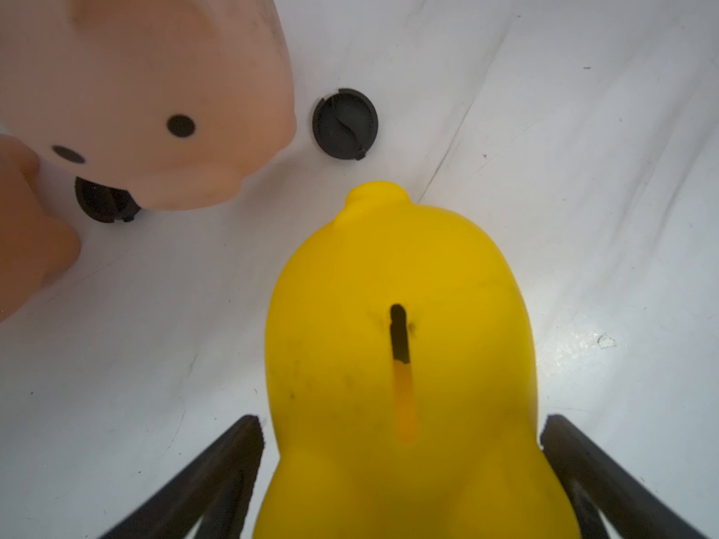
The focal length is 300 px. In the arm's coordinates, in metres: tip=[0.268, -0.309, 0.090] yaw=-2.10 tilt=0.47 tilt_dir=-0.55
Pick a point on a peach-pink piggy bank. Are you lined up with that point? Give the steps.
Peach-pink piggy bank: at (144, 90)
Going straight down, the gripper lands at: (402, 355)
Error right in the picture ≈ -0.075 m
Error up in the picture ≈ 0.098 m
Picture right, in the arm's axes = (cos(yaw), sin(yaw)) = (cos(-2.10), sin(-2.10)) = (-0.505, -0.863)
Picture up, in the arm's axes = (-sin(yaw), cos(yaw)) = (0.863, -0.505)
Move = error right × picture right + error up × picture up = -0.075 × (-0.505, -0.863) + 0.098 × (0.863, -0.505) = (0.122, 0.015) m
Goal = tip + move = (0.268, -0.309) + (0.122, 0.015) = (0.390, -0.294) m
Length of the move = √(0.122² + 0.015²) = 0.123 m
Lined up (within 0.02 m)? 0.123 ≥ 0.02, so no
